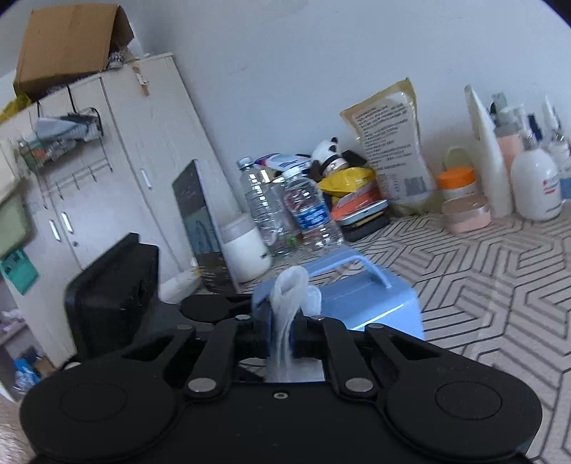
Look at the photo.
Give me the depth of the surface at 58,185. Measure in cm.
About 70.3 cm.
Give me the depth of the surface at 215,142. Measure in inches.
40.7 in from the camera.
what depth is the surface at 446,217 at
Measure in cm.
30.1 cm, roughly.
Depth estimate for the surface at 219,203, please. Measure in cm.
It's roughly 109.9 cm from the lens.
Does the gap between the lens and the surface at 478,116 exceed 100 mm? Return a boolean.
True
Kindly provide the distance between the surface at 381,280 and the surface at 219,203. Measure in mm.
About 1001 mm apart.
